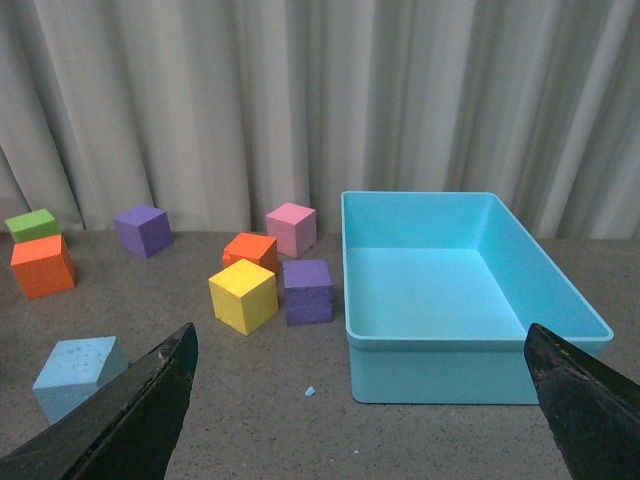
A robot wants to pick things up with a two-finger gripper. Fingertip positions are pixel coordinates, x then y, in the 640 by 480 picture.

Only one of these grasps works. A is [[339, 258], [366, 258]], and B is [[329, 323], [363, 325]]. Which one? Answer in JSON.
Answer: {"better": "B", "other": "off_balance"}

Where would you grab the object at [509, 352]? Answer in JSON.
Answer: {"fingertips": [[333, 323], [358, 326]]}

